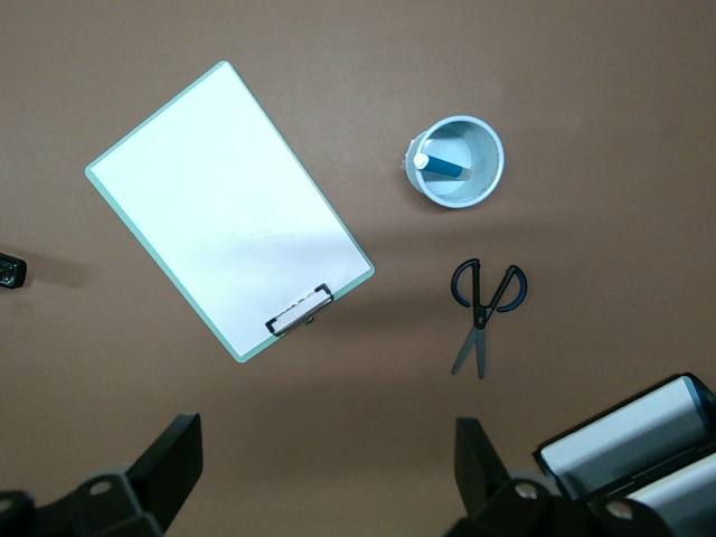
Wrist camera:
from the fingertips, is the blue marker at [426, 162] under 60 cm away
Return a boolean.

true

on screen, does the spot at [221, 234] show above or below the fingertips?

above

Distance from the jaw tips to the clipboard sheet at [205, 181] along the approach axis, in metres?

0.382 m

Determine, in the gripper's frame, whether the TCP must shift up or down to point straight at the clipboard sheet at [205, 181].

up

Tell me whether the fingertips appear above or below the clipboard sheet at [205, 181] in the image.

below

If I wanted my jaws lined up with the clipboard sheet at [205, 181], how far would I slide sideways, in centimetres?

17.5 cm to the left

